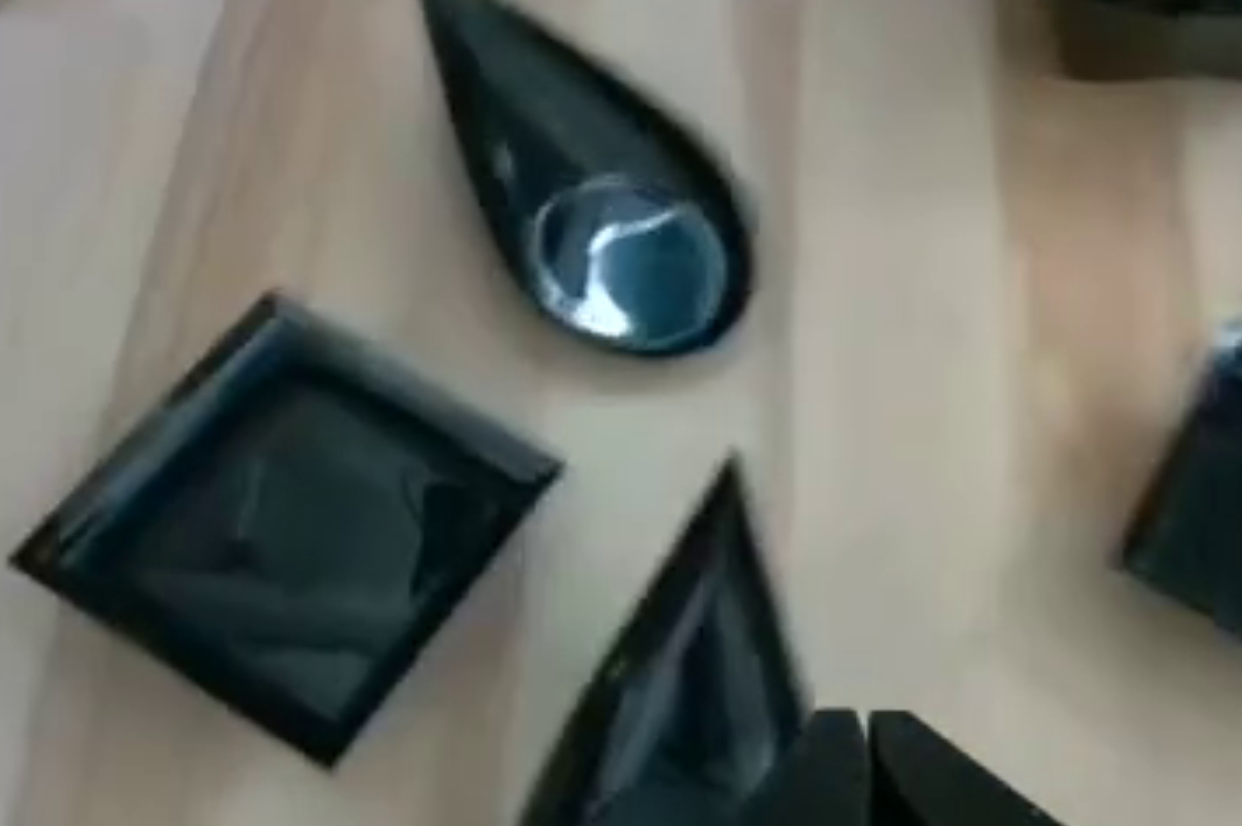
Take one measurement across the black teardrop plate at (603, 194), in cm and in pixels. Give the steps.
True size ≈ 8.0 cm
Opposite edges: (432, 40), (722, 330)
Apparent size = √((722 − 432)² + (330 − 40)²) = 410 px
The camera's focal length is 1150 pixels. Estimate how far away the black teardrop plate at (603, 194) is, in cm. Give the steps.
Depth = focal length × true size / apparent size = 1150 × 8.0 / 410 = 22.4 cm
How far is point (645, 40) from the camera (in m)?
0.247
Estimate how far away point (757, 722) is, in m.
0.177
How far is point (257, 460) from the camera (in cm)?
19.3
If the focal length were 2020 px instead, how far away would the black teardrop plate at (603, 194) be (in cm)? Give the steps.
Depth = focal length × true size / apparent size = 2020 × 8.0 / 410 = 39.4 cm
